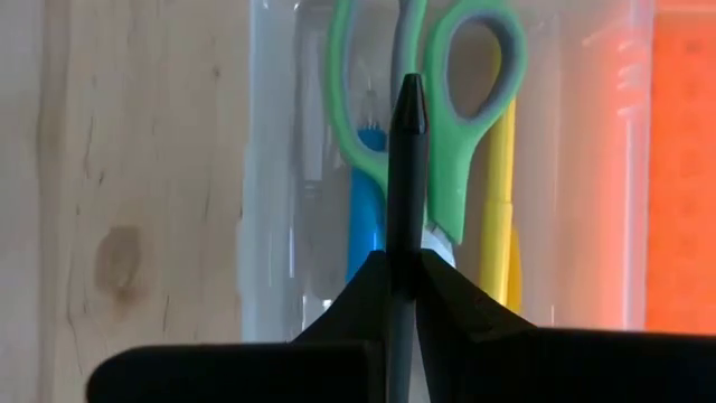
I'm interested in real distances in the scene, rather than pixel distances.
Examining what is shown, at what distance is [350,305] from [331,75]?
0.285 ft

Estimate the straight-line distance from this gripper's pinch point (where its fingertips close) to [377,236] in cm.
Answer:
2.5

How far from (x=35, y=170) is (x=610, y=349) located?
190mm

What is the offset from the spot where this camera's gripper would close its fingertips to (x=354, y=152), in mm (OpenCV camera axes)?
(-14, -36, 17)

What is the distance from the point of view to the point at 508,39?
13.3 centimetres

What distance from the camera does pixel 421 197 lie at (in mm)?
92

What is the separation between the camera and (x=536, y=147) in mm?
153

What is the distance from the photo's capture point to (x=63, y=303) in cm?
14.3

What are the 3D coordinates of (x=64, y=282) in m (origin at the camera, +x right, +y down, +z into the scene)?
(-0.120, 0.032, 0.143)

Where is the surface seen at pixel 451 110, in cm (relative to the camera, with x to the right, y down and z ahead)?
(3.1, -3.3, 13.0)

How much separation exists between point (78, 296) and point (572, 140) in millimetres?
212

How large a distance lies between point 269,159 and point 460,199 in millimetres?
77

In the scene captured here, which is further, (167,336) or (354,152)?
(167,336)

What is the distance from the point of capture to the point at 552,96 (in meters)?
0.152

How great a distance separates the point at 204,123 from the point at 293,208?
1.98 inches

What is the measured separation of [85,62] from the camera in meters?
0.142

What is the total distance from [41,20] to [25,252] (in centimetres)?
9.2

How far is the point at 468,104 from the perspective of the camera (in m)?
0.137

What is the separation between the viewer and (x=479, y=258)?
143 millimetres

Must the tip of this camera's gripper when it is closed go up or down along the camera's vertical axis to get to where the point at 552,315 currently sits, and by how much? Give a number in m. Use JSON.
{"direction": "down", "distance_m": 0.030}

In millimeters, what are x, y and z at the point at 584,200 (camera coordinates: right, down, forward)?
(93, 0, 152)

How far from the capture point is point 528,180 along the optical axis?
0.153 metres

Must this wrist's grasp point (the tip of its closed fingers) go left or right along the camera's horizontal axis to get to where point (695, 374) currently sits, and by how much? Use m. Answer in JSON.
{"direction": "right", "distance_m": 0.022}

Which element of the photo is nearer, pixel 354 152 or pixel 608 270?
pixel 354 152
